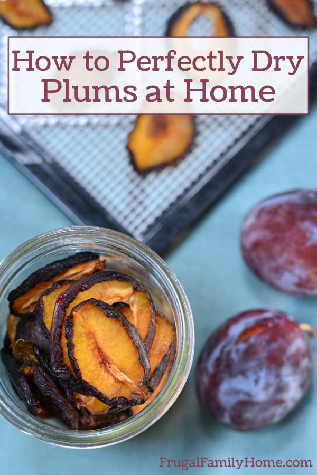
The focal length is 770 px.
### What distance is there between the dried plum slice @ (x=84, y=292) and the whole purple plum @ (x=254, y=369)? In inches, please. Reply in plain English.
It comes to 3.2 inches.

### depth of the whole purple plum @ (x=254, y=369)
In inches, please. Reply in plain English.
Looks like 11.9 inches.

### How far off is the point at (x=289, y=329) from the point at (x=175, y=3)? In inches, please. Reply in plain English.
I'd say 5.9 inches.

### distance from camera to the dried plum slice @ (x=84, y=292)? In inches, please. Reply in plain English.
10.3 inches, roughly.

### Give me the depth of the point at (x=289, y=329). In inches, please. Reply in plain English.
About 12.2 inches.

